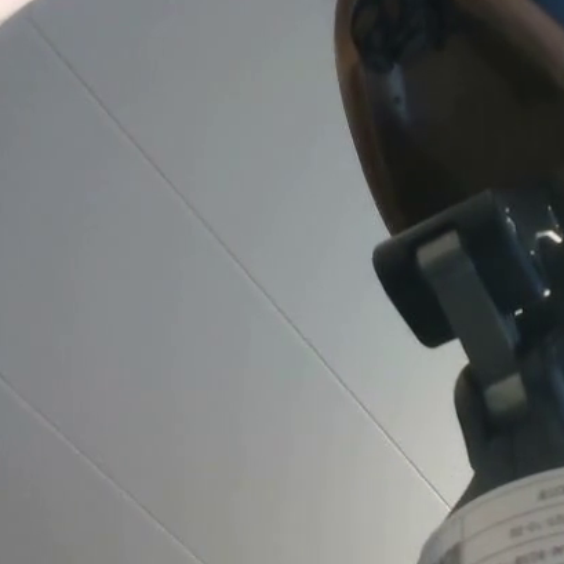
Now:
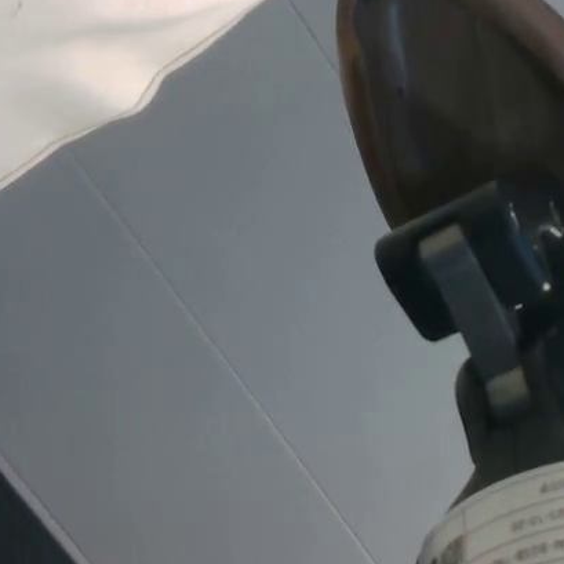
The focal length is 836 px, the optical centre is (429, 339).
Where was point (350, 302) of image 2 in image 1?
[110, 286]
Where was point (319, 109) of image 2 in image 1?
[49, 100]
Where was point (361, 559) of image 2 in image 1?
[158, 531]
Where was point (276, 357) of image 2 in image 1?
[39, 351]
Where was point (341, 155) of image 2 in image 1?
[79, 143]
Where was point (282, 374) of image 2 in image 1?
[48, 367]
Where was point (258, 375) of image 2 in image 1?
[22, 372]
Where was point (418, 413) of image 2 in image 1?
[195, 382]
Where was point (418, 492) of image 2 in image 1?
[205, 457]
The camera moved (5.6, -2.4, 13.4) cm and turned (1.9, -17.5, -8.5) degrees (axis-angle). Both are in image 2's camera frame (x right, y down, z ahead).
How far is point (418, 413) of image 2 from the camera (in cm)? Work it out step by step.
Same point in image 1: (195, 382)
Lens distortion: small
Without the rotation = (195, 382) rotated by (-1.9, 17.5, 8.5) degrees = (450, 393)
Parallax in x = 450 - 418 = 32 px
Pixels from centre = 450 - 429 = 21 px
Depth = (focal length · move right - pixels from centre · move ahead) / parallax = (836 · 5.6 - 21 · 13.4) / 32 = (4681.6 - 281.4) / 32 = 4400.2 / 32 = 137.5 cm
